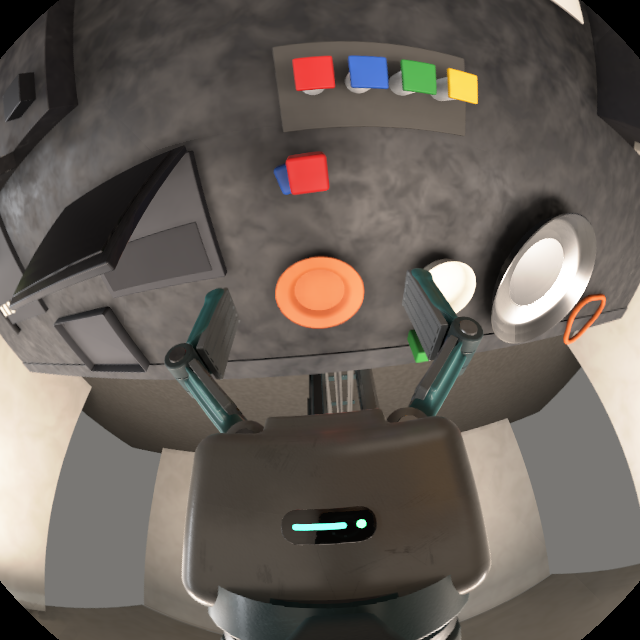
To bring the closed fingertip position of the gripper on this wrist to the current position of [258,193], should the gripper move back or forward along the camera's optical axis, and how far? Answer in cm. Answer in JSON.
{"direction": "forward", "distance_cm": 13.5}

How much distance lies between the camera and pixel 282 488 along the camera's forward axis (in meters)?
0.04

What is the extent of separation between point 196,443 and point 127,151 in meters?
4.05

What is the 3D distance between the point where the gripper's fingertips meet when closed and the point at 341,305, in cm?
25.0

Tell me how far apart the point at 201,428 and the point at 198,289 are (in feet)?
10.20

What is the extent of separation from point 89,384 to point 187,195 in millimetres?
3543

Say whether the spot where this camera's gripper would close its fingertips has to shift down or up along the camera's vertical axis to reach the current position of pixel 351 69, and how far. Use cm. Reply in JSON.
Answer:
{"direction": "up", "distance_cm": 20.0}

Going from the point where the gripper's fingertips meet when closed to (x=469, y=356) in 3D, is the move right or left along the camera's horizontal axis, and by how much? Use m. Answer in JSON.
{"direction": "right", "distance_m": 0.064}

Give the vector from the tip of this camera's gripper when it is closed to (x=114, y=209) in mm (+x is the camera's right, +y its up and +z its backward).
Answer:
(-175, 80, -11)

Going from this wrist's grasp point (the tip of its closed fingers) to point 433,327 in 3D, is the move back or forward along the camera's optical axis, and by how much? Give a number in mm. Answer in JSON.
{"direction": "back", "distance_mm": 36}

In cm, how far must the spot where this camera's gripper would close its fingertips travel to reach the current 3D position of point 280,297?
23.1

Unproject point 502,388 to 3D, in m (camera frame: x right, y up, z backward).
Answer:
(2.326, -0.873, -2.497)

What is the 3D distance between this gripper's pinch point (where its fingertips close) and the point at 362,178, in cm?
20.8

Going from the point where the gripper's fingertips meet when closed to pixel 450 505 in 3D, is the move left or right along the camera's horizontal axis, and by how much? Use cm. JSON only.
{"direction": "right", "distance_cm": 2.8}

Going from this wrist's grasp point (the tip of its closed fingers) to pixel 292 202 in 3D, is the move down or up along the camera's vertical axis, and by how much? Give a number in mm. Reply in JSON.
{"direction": "up", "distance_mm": 130}

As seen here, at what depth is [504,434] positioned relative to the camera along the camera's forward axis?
10.468 feet

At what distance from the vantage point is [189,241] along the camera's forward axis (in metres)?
0.29

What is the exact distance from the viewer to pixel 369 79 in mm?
141

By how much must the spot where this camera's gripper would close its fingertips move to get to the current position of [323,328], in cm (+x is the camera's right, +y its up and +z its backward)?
(0.6, -2.8, -26.6)

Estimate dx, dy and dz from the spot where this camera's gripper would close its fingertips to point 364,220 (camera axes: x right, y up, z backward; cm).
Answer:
(5.8, 11.4, -16.6)
